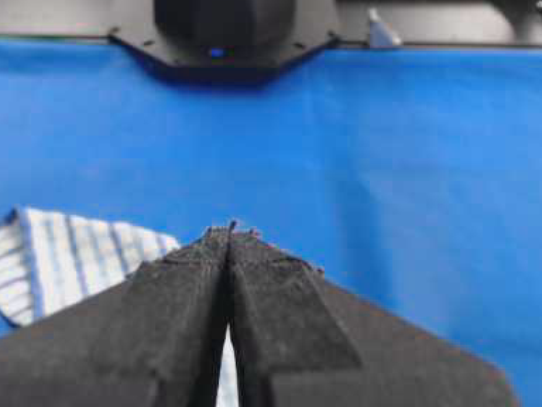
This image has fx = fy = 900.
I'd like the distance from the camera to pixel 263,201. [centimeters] 65.7cm.
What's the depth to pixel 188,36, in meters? 0.799m.
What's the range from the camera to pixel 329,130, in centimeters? 73.0cm.
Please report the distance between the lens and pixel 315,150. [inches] 28.0in.
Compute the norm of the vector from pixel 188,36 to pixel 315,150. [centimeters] 17.6cm.
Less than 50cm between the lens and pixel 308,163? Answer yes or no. No.
